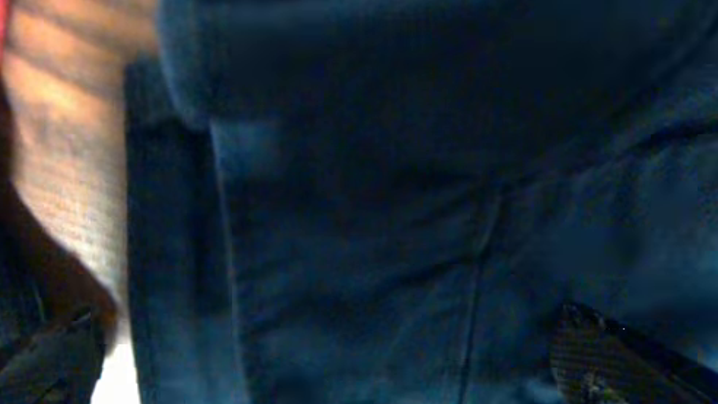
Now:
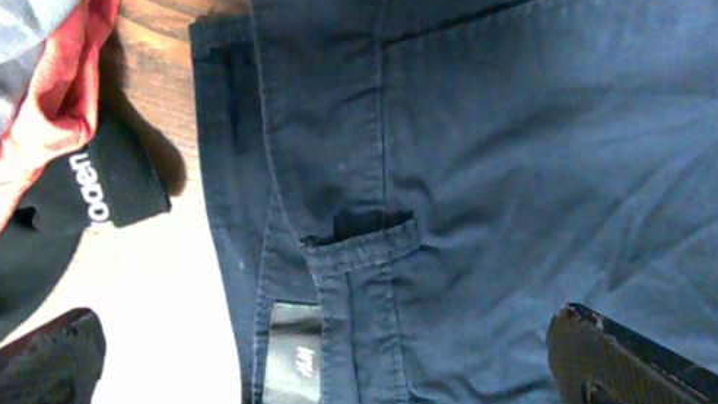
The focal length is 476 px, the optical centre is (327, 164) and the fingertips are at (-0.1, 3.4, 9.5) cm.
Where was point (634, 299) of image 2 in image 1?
out of view
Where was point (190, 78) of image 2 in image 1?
[122, 165]
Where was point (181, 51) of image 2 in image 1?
[110, 121]
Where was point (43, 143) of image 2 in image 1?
out of view
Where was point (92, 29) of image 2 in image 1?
out of view
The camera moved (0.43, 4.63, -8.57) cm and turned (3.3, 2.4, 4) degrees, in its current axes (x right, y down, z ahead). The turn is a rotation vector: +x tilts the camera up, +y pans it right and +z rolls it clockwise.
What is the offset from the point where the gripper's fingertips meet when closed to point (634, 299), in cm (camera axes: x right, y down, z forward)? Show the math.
In image 1: out of view, so can't triangulate
Depth by eye ~ 21.8 cm
Right of the camera ~ 14.2 cm
Down from the camera ~ 6.3 cm
Offset = (right, down, depth) - fingertips = (14.2, 6.3, 21.8) - (-0.1, 3.4, 9.5) = (14.3, 2.9, 12.3) cm
Is that point where the fingertips would close? no
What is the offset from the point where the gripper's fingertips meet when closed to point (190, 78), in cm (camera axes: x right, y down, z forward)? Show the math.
In image 1: (122, 165)
Lens distortion: small
With the camera's turn undone = (122, 165) rotated by (-3.3, -2.4, -4) degrees = (99, 208)
Parallax in y = 208 - 78 = 130 px
Pixels from centre = 208 - 164 = 44 px
Depth = (focal length * move down - pixels from centre * move ahead) / parallax = (476 * 4.63 - 44 * (-8.57)) / 130 = (2203.88 - (-377.08)) / 130 = 2580.96 / 130 = 19.9 cm
Right of the camera = (x - centre x) * depth / focal length = (190 - 327) * 19.9 / 476 = -5.7 cm
Down from the camera = (y - centre y) * depth / focal length = (78 - 164) * 19.9 / 476 = -3.6 cm
Offset = (right, down, depth) - fingertips = (-5.7, -3.6, 19.9) - (-0.1, 3.4, 9.5) = (-5.6, -7.0, 10.4) cm
Is that point where the fingertips would close? no
